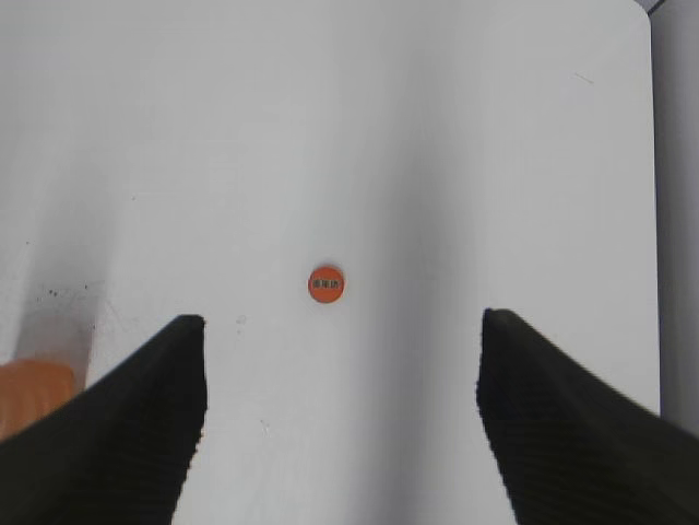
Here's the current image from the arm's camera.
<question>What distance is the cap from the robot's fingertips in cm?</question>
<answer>Around 31.3 centimetres, I'd say.</answer>
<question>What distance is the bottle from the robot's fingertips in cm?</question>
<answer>Around 34.0 centimetres, I'd say.</answer>
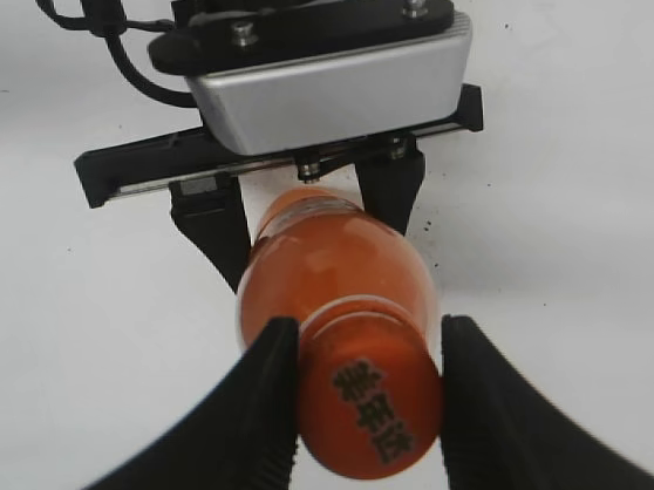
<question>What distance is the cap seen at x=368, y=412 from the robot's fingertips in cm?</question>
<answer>Around 1.3 centimetres, I'd say.</answer>
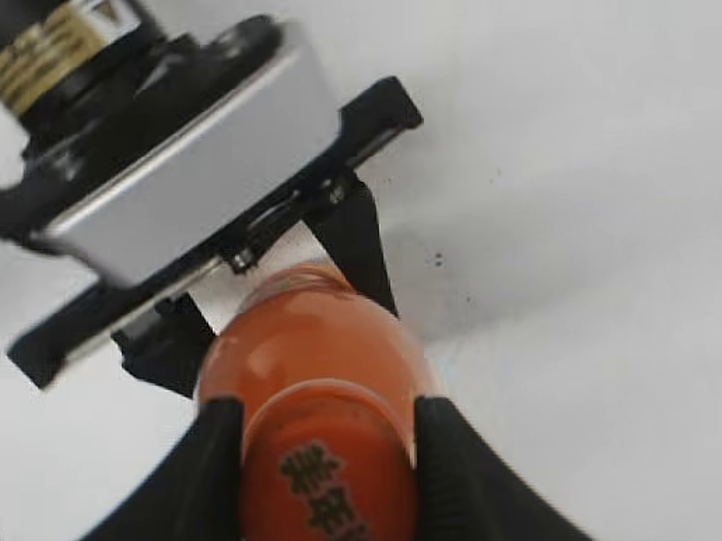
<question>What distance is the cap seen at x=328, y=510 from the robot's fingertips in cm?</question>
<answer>Around 1.4 centimetres, I'd say.</answer>
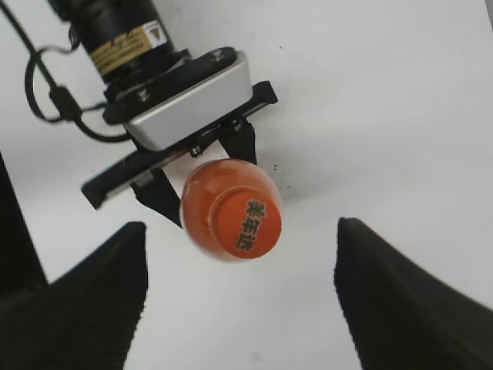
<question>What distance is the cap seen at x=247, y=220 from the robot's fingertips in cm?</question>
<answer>Around 4.1 centimetres, I'd say.</answer>
